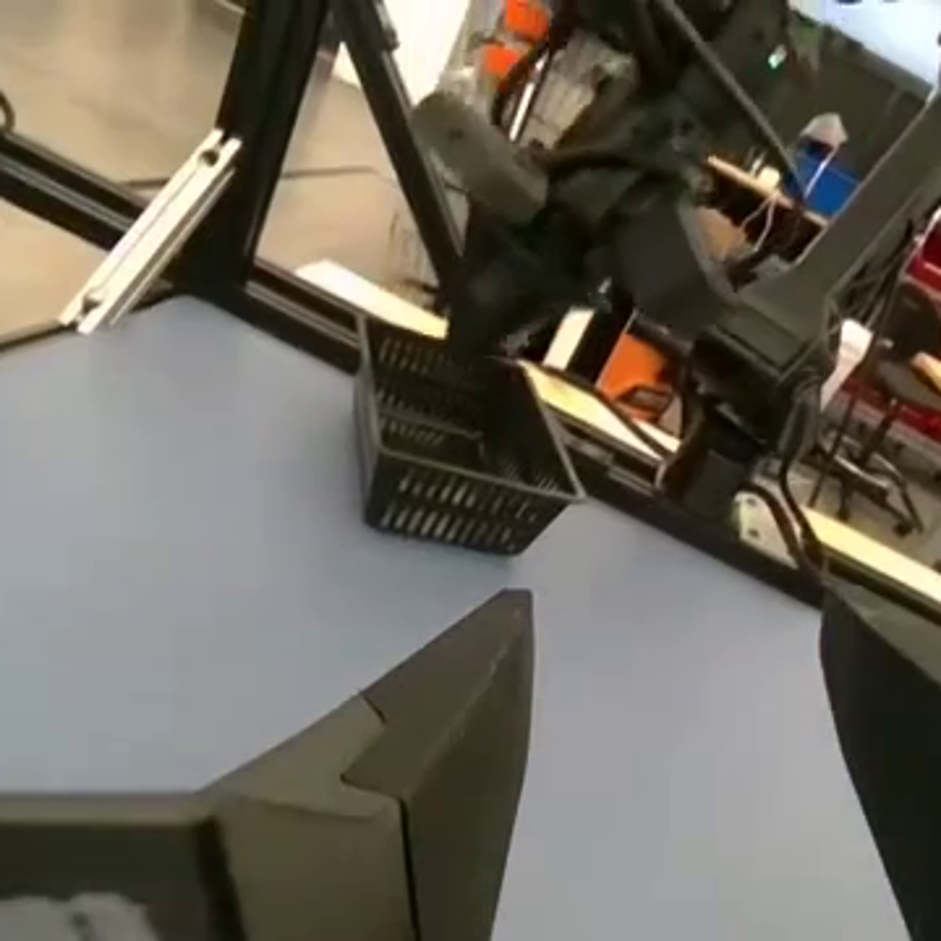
Estimate how much forward motion is left before the fingertips come level with the black basket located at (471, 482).
[1] 297 mm [2] 80 mm [3] 155 mm
[1]
Whether the black basket is to the gripper's right.
[1] Yes [2] No
[2]
